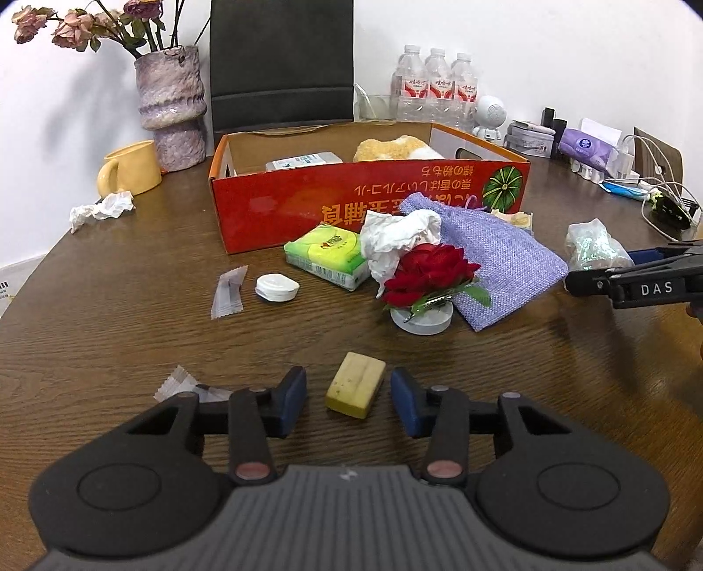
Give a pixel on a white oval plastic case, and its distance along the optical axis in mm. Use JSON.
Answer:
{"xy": [276, 287], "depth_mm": 219}

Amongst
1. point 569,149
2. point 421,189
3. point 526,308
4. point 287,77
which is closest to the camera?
point 526,308

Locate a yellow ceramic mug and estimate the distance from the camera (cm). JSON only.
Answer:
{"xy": [129, 169], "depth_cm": 41.2}

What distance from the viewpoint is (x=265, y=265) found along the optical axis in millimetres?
266

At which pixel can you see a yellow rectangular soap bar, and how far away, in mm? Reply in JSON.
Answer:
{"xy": [356, 390], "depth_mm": 157}

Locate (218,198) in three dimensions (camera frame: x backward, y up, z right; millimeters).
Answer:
(-241, 77, -105)

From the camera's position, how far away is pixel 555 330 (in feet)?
0.67

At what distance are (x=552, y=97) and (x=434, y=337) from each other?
913 mm

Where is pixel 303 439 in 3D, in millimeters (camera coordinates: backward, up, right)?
(-148, -70, -23)

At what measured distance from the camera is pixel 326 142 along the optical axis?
45.3 cm

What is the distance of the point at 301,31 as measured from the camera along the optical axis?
43.1 cm

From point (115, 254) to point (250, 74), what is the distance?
38.6cm

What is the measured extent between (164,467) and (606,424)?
0.702ft

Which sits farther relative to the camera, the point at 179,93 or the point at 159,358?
the point at 179,93

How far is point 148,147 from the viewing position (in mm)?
424

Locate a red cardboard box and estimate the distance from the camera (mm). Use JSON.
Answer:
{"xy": [307, 207], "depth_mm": 271}

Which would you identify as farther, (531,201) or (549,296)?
(531,201)

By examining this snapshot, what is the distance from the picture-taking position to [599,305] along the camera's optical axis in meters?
0.23

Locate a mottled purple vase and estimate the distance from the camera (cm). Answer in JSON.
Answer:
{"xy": [172, 110], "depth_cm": 44.8}

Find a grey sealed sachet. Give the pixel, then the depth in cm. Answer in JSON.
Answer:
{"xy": [228, 292], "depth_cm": 22.2}

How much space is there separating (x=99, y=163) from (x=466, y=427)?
84.6cm

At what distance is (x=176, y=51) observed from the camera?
389mm

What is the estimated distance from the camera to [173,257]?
0.28m
